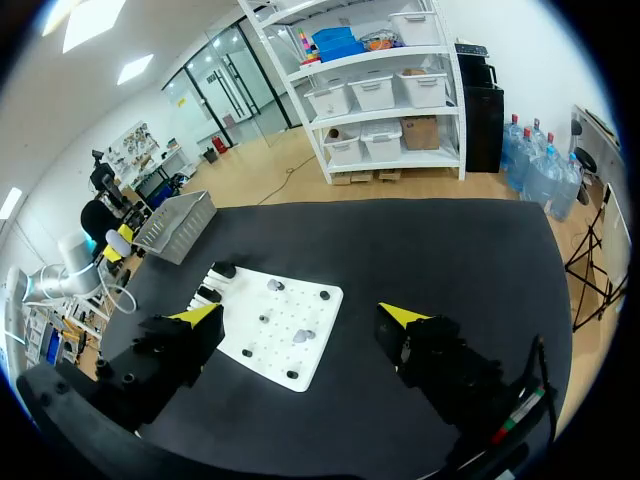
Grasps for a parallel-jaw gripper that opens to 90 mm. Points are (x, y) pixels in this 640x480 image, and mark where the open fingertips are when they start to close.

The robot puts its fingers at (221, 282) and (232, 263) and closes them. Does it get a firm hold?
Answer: Yes

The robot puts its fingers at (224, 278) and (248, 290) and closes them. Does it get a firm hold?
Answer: No

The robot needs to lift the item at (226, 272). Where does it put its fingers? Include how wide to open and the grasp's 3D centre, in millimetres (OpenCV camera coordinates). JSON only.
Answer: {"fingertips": [[219, 284], [236, 260]], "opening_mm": 61, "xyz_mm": [-157, 78, 395]}

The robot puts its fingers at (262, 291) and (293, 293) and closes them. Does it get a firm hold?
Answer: Yes

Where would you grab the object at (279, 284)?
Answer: [[263, 287], [294, 291]]

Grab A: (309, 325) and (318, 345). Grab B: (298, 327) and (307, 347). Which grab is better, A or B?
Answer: B

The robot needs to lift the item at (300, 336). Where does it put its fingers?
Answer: [[299, 326], [309, 347]]

